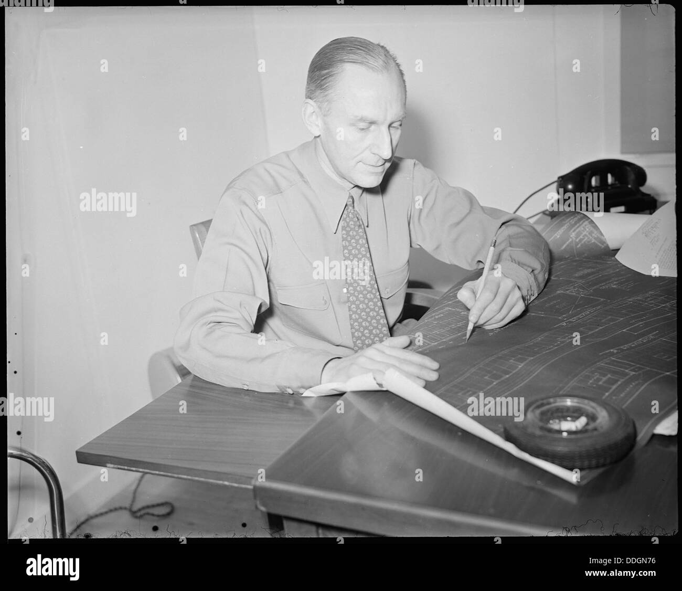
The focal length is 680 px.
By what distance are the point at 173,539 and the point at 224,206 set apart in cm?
74

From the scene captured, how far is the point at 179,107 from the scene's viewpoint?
6.68 feet

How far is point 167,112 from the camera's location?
1975mm

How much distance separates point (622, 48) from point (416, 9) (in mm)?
808

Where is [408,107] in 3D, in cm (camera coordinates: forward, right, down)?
(257, 26, -71)

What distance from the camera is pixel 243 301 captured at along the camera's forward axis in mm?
1352

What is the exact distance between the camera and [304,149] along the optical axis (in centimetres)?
167

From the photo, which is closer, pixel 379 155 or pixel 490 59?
pixel 379 155

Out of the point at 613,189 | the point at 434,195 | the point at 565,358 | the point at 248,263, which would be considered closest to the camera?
the point at 565,358

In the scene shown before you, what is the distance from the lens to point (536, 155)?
2.69 metres

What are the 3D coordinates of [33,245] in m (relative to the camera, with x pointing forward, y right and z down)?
(1.60, -0.73, -0.12)

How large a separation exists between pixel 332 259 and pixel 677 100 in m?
0.83

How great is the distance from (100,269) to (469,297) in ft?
3.25

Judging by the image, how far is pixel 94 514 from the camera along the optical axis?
1.80m

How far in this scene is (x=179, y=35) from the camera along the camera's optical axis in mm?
2041

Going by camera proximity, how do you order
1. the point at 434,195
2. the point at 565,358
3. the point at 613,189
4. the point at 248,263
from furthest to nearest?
1. the point at 613,189
2. the point at 434,195
3. the point at 248,263
4. the point at 565,358

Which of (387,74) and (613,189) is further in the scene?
(613,189)

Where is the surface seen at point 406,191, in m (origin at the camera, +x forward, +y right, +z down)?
(1.82, 0.18, -0.28)

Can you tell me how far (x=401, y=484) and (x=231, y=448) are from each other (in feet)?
0.93

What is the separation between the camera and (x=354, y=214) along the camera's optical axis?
5.43 ft

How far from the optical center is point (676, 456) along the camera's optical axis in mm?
849

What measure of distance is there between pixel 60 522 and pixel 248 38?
73.0 inches

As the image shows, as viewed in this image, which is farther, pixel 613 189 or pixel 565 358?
pixel 613 189
